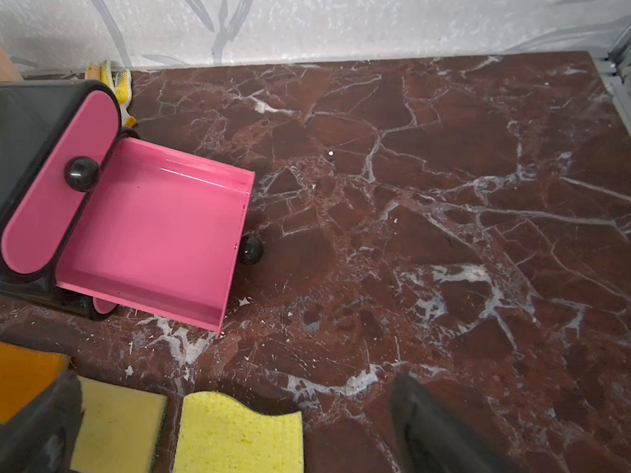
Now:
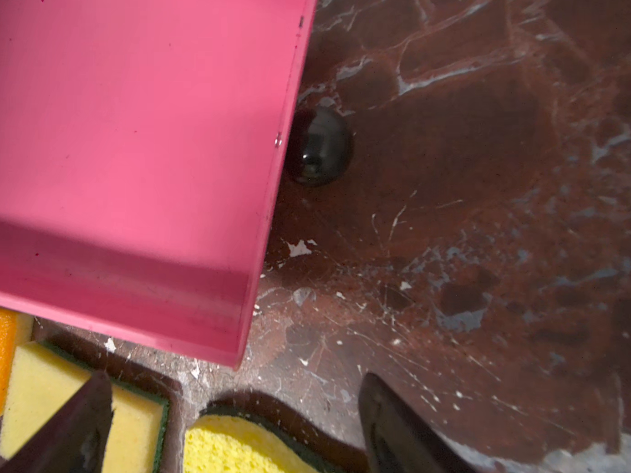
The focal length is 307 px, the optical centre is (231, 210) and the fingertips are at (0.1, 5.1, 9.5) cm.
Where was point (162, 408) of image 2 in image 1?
[166, 397]
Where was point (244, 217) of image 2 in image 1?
[220, 279]
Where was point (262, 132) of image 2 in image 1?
[227, 243]
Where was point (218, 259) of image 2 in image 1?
[208, 299]
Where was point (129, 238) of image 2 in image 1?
[168, 286]
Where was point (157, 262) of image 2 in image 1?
[181, 297]
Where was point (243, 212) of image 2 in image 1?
[219, 277]
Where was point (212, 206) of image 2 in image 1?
[207, 273]
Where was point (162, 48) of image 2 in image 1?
[189, 209]
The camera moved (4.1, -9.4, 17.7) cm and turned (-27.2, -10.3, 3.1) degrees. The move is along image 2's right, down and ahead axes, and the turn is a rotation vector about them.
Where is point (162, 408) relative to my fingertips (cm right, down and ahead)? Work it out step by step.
In image 1: (166, 397)
Lens distortion: small
Corrected for the turn = (166, 397) rotated by (27.2, 10.3, -3.1) degrees = (233, 232)
Shift in y = 232 - 408 = -176 px
Pixels from centre = 232 - 210 = 22 px
Depth = (focal length × move down - pixels from centre × move ahead) / shift = (307 × (-9.4) - 22 × 17.7) / (-176) = (-2885.8 - 389.4) / (-176) = -3275.2 / (-176) = 18.6 cm
Right of the camera ≈ -4.2 cm
Down from the camera ≈ 11.1 cm
Offset = (right, down, depth) - fingertips = (-4.2, 11.1, 18.6) - (0.1, 5.1, 9.5) = (-4.3, 6.0, 9.1) cm
Between the fingers? no
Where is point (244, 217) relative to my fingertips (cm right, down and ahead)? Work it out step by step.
In image 1: (220, 279)
Lens distortion: small, but non-square pixels can throw off triangulation
Depth by eye ≈ 14.4 cm
Right of the camera = (x - centre x) × depth / focal length = (244 - 231) × 14.4 / 307 = 0.6 cm
Down from the camera = (y - centre y) × depth / focal length = (217 - 210) × 14.4 / 307 = 0.3 cm
Offset = (right, down, depth) - fingertips = (0.6, 0.3, 14.4) - (0.1, 5.1, 9.5) = (0.5, -4.8, 4.9) cm
Between the fingers? no
